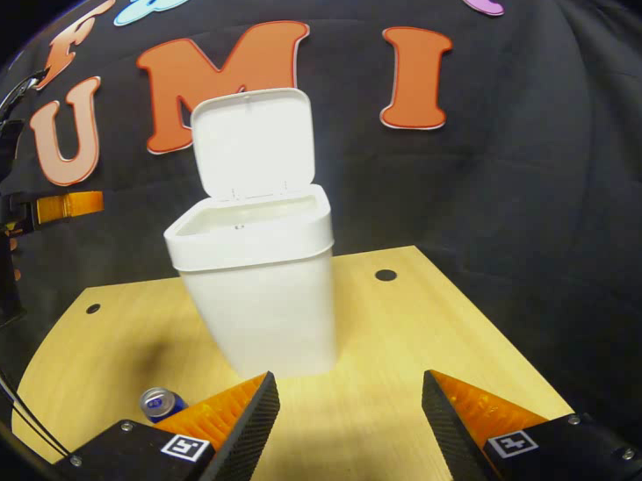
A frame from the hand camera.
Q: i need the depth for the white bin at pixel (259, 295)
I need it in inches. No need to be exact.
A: 12 inches
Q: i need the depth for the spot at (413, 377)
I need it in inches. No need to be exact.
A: 14 inches
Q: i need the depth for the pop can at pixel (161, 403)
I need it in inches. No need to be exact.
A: 9 inches
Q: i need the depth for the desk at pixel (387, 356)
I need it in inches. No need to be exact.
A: 16 inches
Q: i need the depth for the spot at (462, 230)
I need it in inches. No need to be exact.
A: 28 inches
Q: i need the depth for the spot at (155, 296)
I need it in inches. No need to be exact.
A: 25 inches
